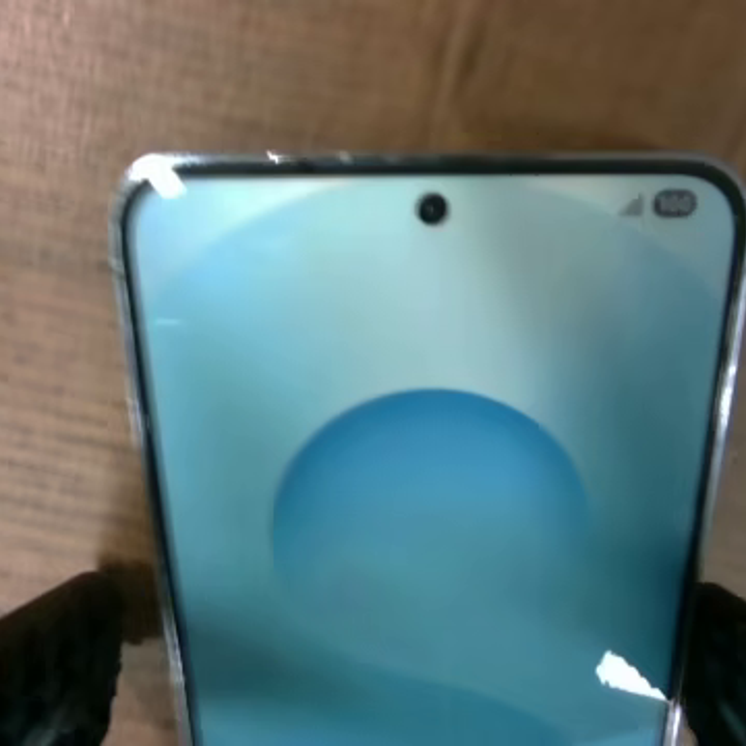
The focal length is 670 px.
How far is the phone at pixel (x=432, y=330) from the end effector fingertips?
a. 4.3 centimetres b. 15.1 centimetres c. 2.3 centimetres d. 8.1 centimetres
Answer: a
